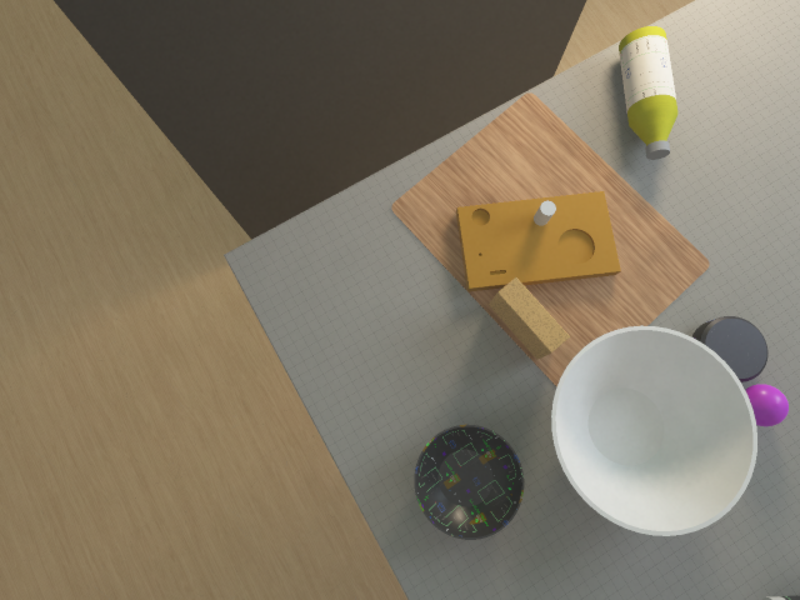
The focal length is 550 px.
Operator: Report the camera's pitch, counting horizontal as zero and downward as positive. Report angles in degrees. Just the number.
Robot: 77
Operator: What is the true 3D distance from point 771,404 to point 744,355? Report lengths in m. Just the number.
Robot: 0.065
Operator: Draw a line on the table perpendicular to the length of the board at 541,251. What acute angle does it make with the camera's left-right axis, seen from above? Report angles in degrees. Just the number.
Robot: 85
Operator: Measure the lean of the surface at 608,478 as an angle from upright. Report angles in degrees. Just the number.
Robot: 41
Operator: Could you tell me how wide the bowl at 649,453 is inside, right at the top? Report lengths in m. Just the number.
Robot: 0.222
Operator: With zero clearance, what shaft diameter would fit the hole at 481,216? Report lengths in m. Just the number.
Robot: 0.025
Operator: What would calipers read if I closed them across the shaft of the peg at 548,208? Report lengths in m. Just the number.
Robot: 0.020
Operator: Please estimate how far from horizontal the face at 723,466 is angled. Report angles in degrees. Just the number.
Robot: 54
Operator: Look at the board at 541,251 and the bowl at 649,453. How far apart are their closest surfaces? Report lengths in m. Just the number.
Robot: 0.105
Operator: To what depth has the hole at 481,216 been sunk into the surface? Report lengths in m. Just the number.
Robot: 0.007
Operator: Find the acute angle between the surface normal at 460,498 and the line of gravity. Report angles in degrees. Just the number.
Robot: 1
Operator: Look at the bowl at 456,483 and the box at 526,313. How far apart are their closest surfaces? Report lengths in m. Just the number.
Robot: 0.113
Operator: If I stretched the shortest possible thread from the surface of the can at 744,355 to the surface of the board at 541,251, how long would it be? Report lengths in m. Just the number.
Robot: 0.125
